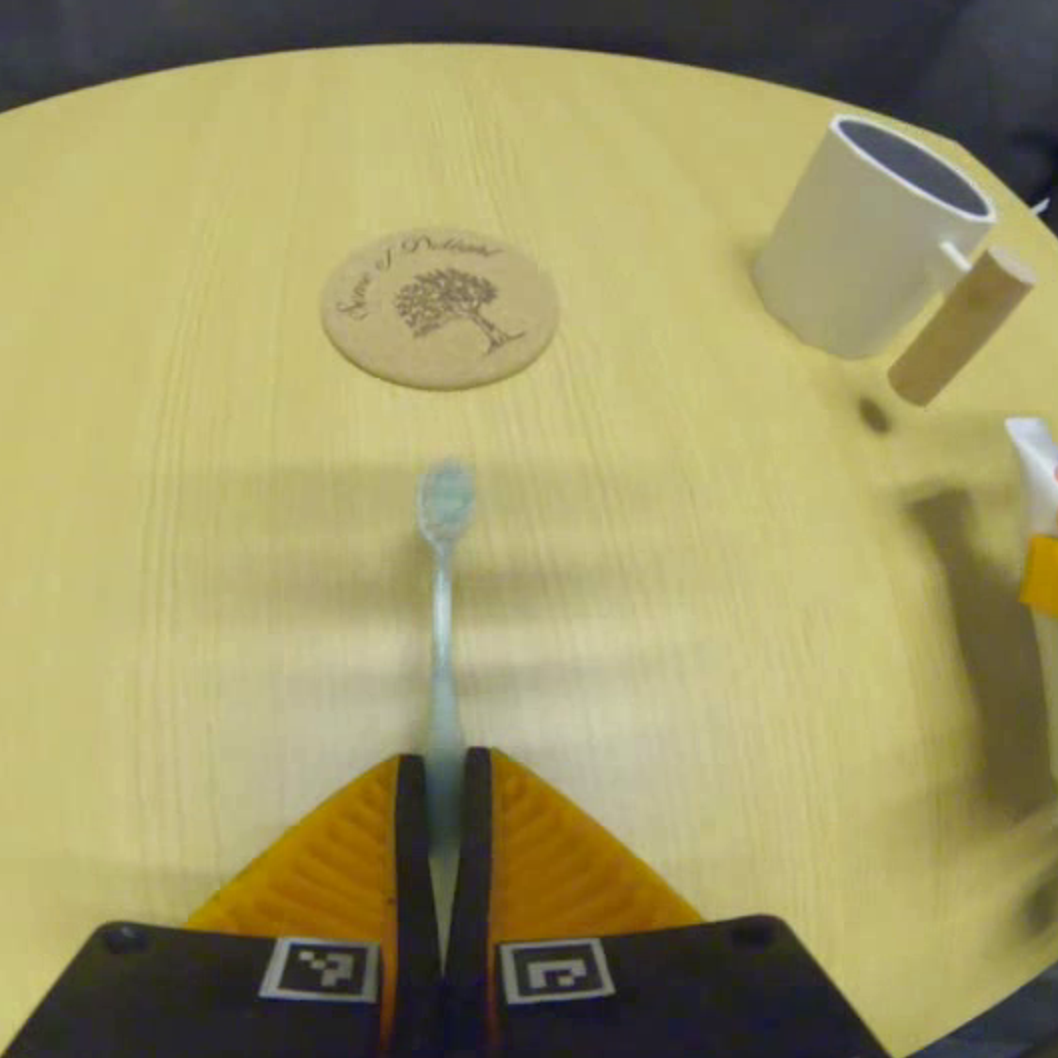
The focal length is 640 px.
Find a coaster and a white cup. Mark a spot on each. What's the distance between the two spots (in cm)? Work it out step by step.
Coaster: at (439, 307), depth ≈ 25.3 cm
White cup: at (885, 227), depth ≈ 18.8 cm
Offset in the image plane ≈ 18.2 cm
Depth offset = 25.3 − 18.8 = 6.5 cm
Straight-line distance = √(offset in the image plane² + depth offset²) = √(18.2² + 6.5²) = 19.3 cm
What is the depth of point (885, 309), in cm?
22.1
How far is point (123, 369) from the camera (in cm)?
23.9
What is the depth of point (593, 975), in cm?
6.1
